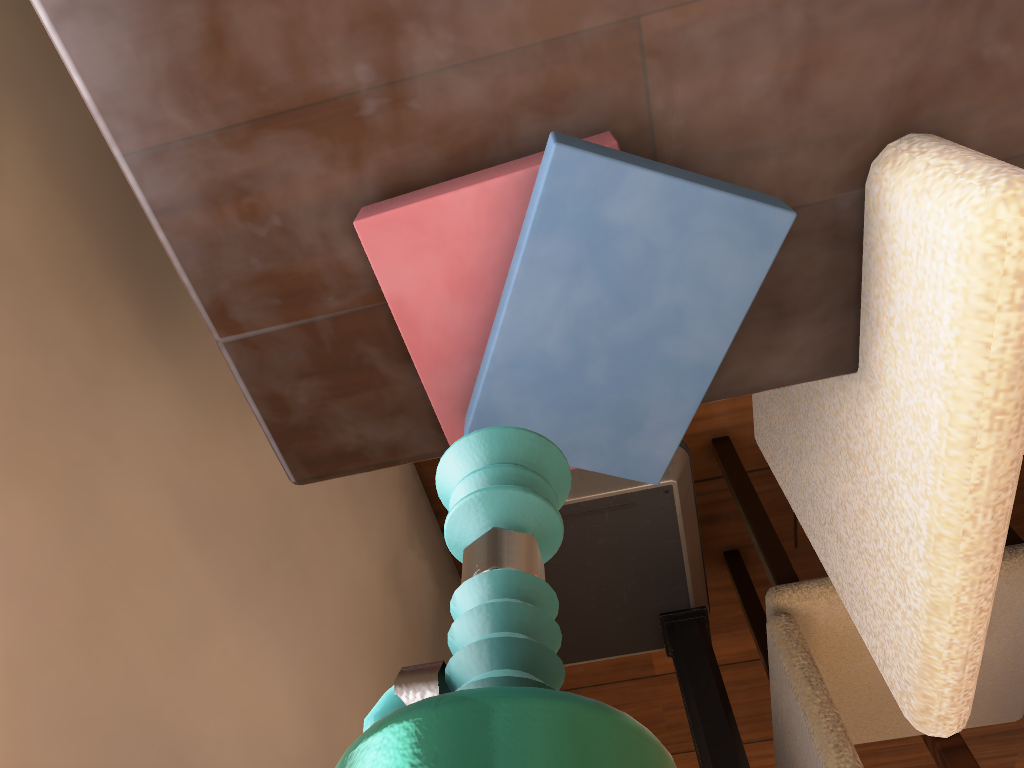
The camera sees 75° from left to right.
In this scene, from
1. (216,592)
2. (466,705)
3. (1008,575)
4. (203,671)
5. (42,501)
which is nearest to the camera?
(466,705)

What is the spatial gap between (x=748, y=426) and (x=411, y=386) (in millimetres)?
1153

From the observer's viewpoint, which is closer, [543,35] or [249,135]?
[543,35]

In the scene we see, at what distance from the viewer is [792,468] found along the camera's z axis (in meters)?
0.717

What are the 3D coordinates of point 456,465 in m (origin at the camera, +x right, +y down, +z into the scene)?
(-0.010, 0.014, 0.118)

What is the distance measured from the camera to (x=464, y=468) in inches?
4.62

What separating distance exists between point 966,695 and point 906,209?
37.3 cm

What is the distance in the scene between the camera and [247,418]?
83.5 cm

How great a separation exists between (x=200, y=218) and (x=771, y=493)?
1.455 metres

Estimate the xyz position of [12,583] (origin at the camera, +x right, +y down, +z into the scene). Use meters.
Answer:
(-0.351, 0.140, 0.471)

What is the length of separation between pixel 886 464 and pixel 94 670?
2.023 ft

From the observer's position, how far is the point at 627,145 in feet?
1.320

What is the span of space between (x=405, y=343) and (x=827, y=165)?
0.935 feet

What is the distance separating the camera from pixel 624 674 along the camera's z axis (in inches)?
76.04

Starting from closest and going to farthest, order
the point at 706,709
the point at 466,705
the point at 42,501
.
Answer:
the point at 466,705
the point at 42,501
the point at 706,709

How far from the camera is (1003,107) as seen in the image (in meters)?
0.394

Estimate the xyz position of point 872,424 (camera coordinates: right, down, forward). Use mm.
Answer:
(260, 29, 484)

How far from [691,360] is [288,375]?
28.1 centimetres

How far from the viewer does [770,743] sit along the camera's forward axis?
2.129 metres

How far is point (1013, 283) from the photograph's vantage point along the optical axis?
32.5 centimetres

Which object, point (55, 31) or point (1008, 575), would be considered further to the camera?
point (1008, 575)

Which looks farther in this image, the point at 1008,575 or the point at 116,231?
the point at 1008,575

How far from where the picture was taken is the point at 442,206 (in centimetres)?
39.0
